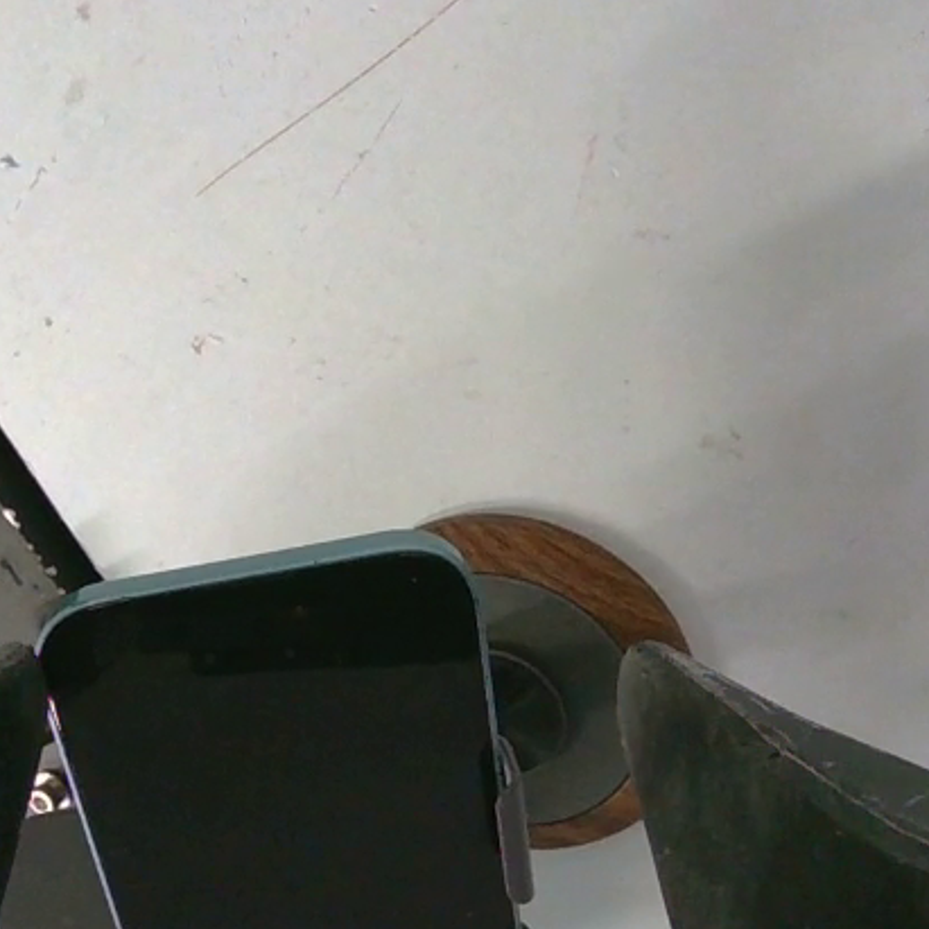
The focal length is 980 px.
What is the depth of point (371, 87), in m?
0.205
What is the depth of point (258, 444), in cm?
25.0
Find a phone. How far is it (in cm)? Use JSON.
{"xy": [285, 756], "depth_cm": 15.6}
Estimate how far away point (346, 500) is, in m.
0.247
